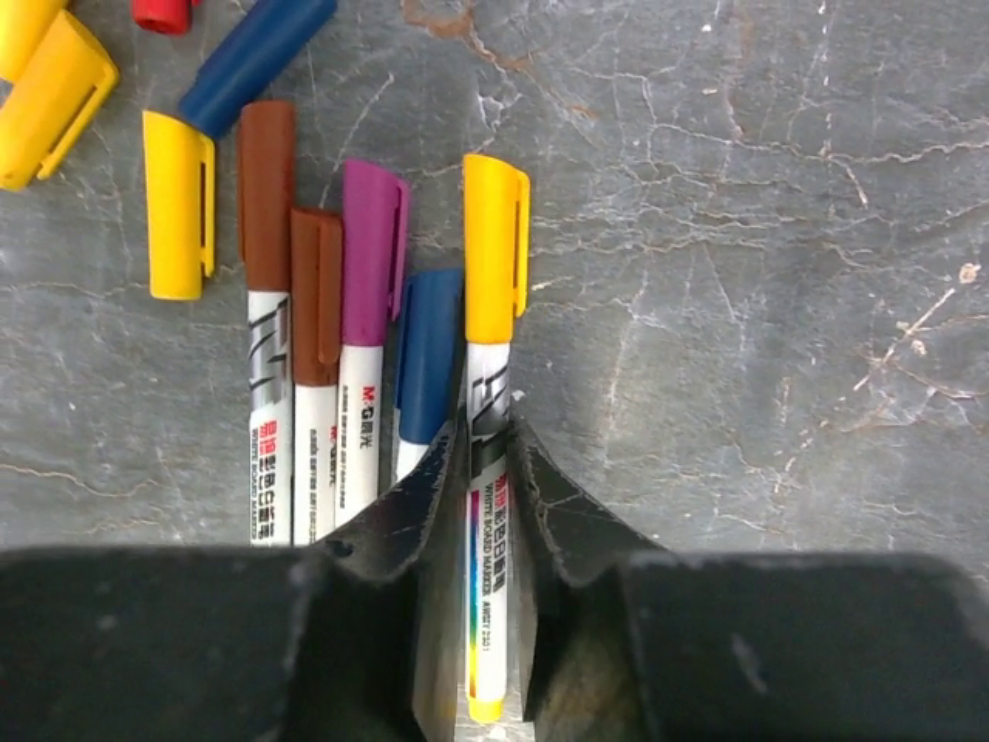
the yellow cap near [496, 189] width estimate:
0.6 in
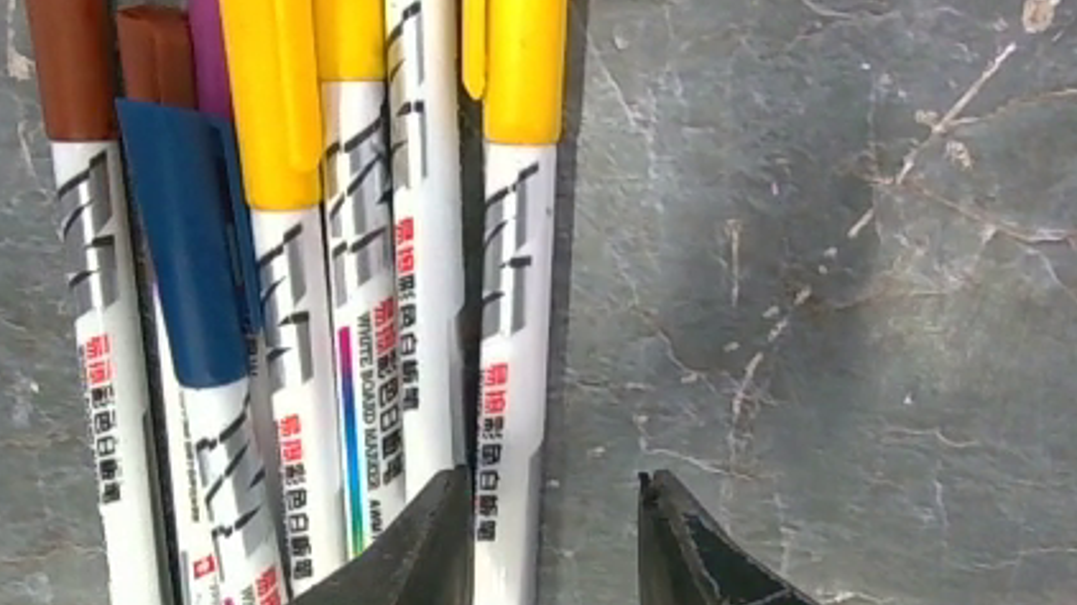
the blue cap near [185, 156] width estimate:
0.5 in
